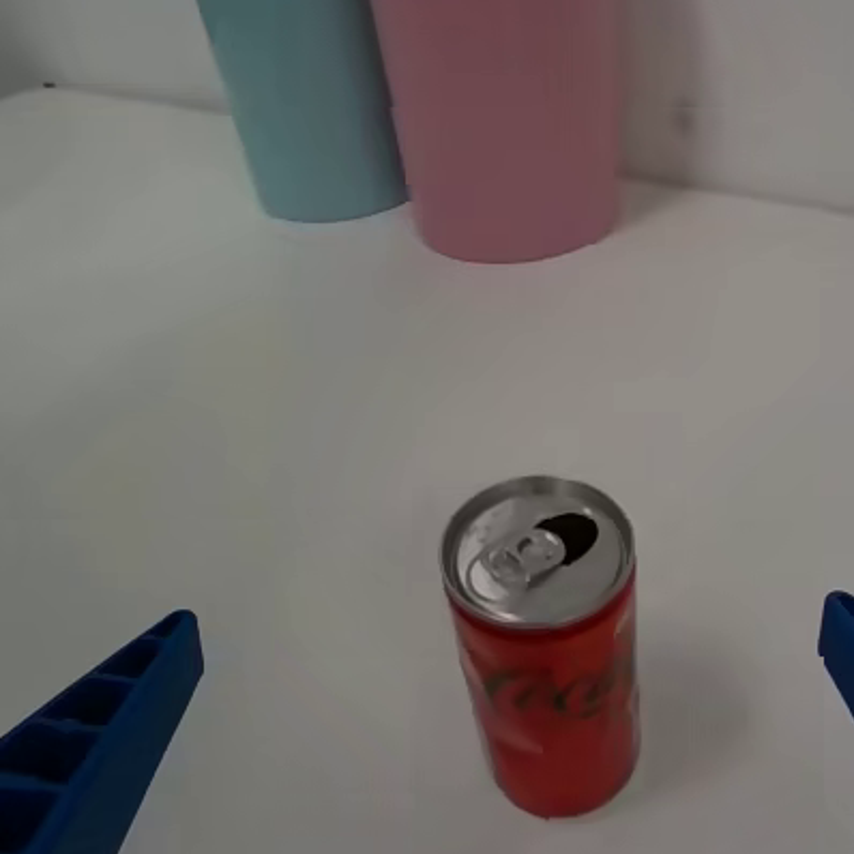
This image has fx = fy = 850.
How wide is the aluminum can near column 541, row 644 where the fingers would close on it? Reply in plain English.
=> About 4.9 cm, judging by the image.
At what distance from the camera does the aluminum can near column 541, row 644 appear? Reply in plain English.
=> It's about 21.0 cm away.
